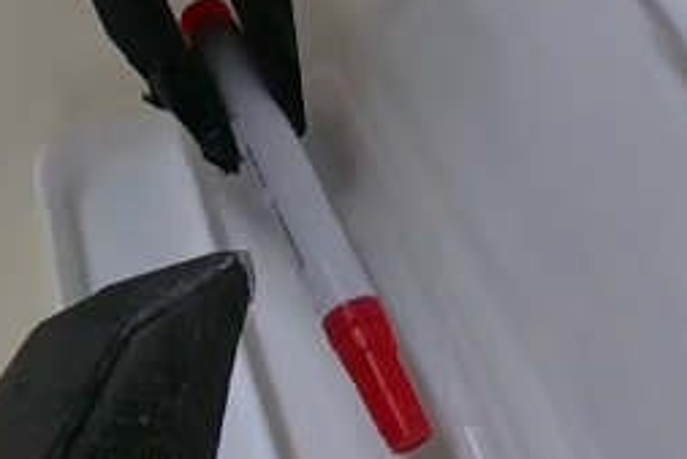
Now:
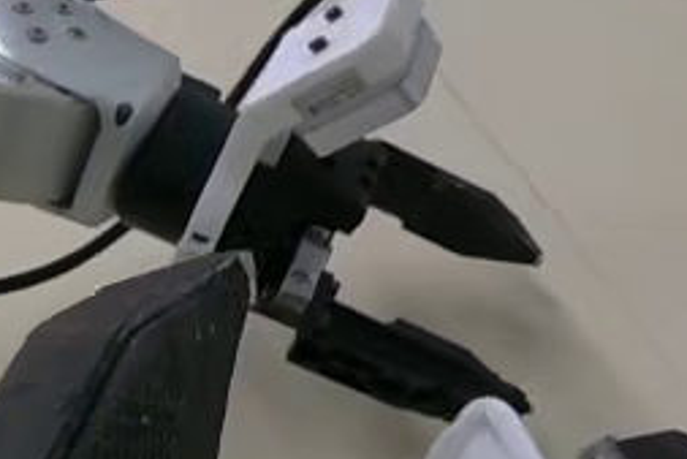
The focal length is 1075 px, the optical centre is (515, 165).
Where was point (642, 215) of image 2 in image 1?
out of view
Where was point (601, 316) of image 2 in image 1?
out of view
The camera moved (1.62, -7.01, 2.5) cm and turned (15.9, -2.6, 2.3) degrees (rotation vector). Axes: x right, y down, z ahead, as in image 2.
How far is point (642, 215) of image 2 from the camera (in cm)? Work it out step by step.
Same point in image 1: out of view, so can't triangulate
Estimated depth ≈ 48.1 cm
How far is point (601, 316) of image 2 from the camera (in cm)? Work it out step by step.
Same point in image 1: out of view, so can't triangulate
Estimated depth ≈ 42.2 cm
